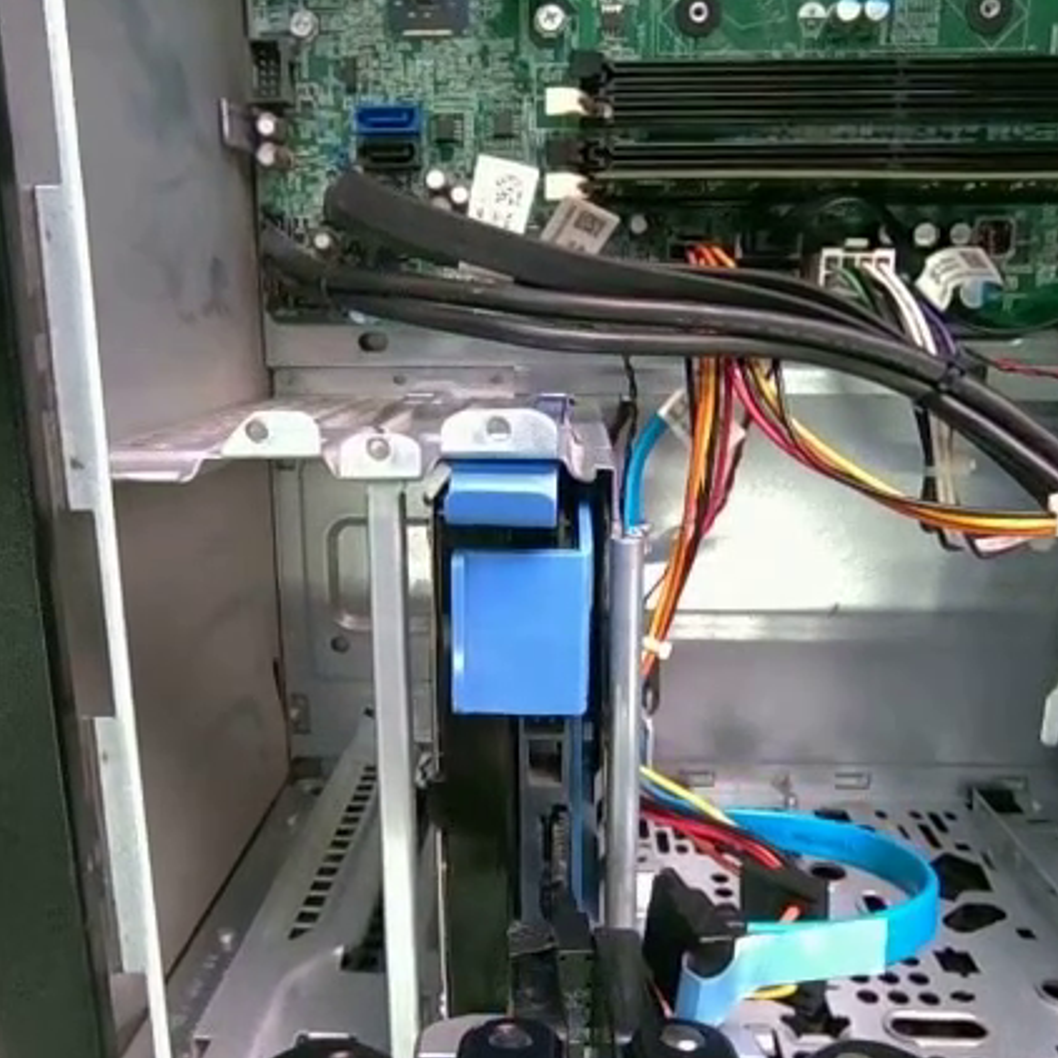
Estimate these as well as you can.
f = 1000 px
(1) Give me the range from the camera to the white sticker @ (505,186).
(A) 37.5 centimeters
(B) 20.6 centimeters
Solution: (B)
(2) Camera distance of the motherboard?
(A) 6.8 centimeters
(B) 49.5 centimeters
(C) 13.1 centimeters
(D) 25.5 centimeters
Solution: (D)
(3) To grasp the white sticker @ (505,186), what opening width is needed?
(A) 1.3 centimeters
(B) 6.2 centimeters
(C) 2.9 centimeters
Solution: (A)
